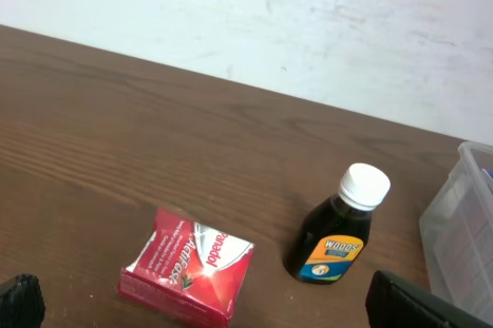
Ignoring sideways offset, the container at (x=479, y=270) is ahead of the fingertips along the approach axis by 13.0 cm.
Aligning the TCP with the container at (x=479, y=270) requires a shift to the right.
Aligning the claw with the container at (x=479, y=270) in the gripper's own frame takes 21.8 cm right and 11.3 cm down.
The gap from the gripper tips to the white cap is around 18.2 cm.
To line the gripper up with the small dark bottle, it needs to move 10.4 cm right.
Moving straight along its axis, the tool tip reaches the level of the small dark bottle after 14.1 cm.
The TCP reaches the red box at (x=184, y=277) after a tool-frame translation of 0.8 cm left, 10.3 cm down and 11.3 cm forward.
